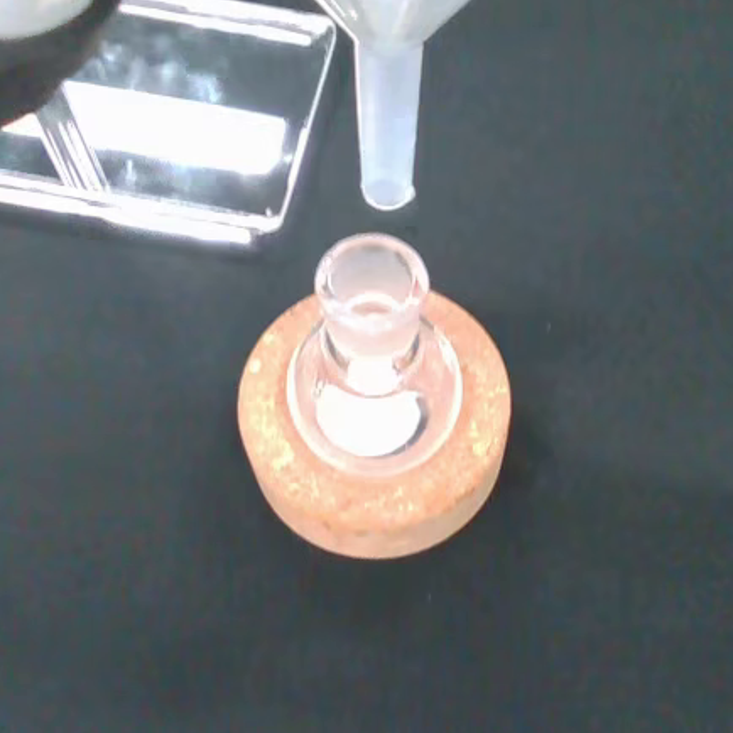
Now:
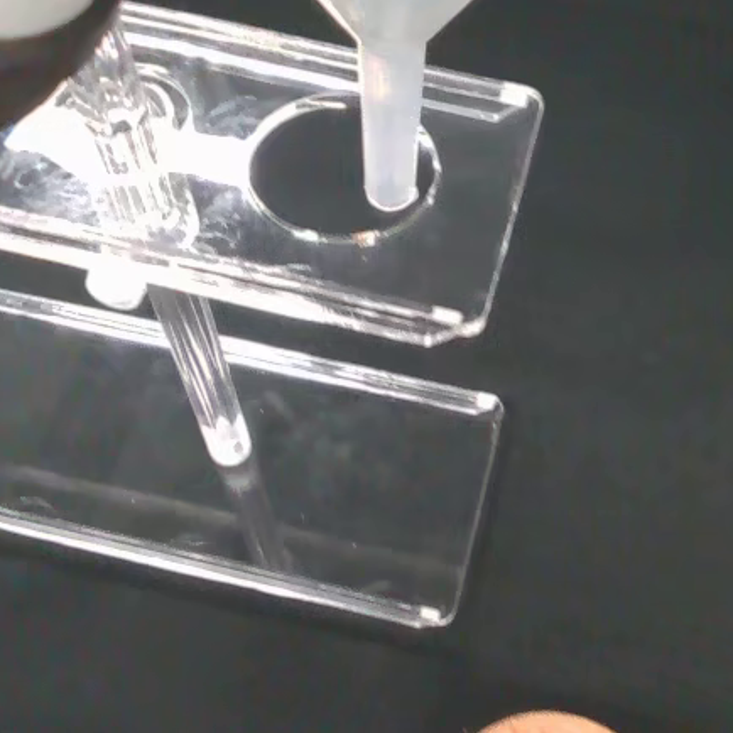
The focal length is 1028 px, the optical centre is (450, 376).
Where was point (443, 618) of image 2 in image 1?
[270, 225]
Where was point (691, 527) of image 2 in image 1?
[533, 135]
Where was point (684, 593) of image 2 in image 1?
[524, 194]
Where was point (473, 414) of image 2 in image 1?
[304, 45]
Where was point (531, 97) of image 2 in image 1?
out of view
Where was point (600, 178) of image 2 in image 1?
out of view
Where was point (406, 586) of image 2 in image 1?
[232, 196]
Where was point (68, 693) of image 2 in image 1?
out of view
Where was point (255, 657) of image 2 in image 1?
[69, 266]
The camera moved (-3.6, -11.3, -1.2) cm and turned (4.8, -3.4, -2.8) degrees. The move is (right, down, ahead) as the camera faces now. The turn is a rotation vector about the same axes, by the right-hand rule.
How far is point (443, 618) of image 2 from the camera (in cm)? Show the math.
Match in image 1: (270, 225)
Lens distortion: small
With the camera's turn undone = (270, 225) rotated by (-4.8, 3.4, 2.8) degrees = (339, 306)
Parallax in y = 306 − 618 = -312 px
Pixels from centre = 306 − 376 = -70 px
Depth = (focal length × move down − pixels from centre × move ahead) ÷ parallax = (1028 × (-11.3) − (-70) × (-1.2)) ÷ (-312) = (-11616.4 − 84) ÷ (-312) = -11700.4 ÷ (-312) = 37.5 cm
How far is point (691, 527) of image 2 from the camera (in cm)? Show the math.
Match in image 1: (533, 135)
Lens distortion: small
With the camera's turn undone = (533, 135) rotated by (-4.8, 3.4, 2.8) degrees = (602, 229)
Parallax in y = 229 − 527 = -298 px
Pixels from centre = 229 − 376 = -147 px
Depth = (focal length × move down − pixels from centre × move ahead) ÷ parallax = (1028 × (-11.3) − (-147) × (-1.2)) ÷ (-298) = (-11616.4 − 176.4) ÷ (-298) = -11792.8 ÷ (-298) = 39.6 cm
